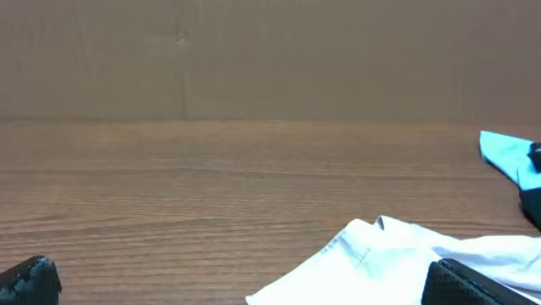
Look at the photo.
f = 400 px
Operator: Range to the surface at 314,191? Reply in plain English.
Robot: The camera is 0.459 meters from the surface at 314,191.
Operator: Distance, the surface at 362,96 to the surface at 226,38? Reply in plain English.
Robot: About 0.227 meters apart.
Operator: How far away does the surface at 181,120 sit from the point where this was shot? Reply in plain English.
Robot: About 0.631 meters.
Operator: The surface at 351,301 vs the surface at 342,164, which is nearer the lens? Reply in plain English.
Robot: The surface at 351,301.
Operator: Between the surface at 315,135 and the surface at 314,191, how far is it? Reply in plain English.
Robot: It's about 0.148 meters.
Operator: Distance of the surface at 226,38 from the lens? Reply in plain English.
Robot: 0.570 meters.
